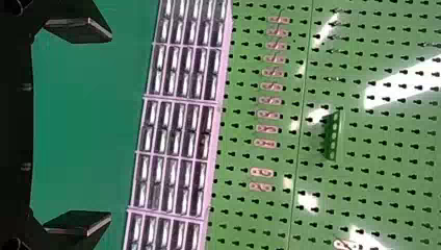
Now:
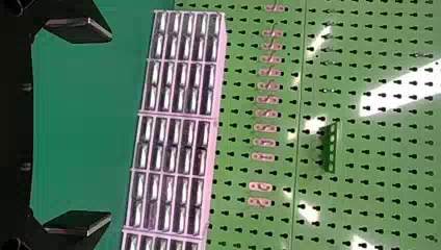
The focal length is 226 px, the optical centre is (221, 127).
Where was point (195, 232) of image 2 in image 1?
[197, 214]
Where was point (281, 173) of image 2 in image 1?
[282, 160]
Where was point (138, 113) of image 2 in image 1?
[143, 96]
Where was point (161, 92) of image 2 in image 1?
[166, 76]
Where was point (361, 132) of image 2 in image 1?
[364, 122]
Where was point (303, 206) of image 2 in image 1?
[303, 193]
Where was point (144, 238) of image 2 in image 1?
[147, 218]
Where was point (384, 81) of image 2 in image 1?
[390, 71]
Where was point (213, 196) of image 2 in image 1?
[215, 180]
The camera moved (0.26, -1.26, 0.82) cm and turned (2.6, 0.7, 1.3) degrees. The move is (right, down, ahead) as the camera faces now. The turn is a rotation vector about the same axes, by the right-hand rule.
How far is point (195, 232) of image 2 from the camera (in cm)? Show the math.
Match in image 1: (197, 214)
Lens distortion: small
Without the rotation = (197, 214) rotated by (-2.6, -0.7, -1.3) degrees = (196, 227)
Disparity in y = 227 - 232 = -5 px, too small to triangulate
Estimated depth ~ 60.4 cm
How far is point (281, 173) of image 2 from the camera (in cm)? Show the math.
Match in image 1: (282, 160)
Lens distortion: small
Without the rotation = (282, 160) rotated by (-2.6, -0.7, -1.3) degrees = (280, 169)
Disparity in y = 169 - 173 = -4 px, too small to triangulate
Estimated depth ~ 72.1 cm
